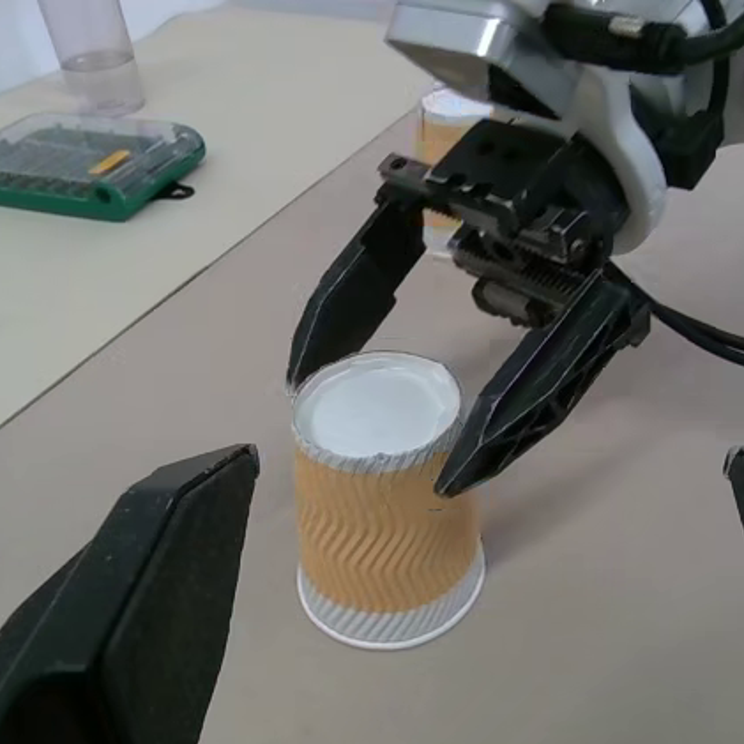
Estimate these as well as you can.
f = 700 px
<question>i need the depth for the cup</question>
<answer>19.3 centimetres</answer>
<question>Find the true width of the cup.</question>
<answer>5.3 centimetres</answer>
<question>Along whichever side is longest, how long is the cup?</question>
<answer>10.0 centimetres</answer>
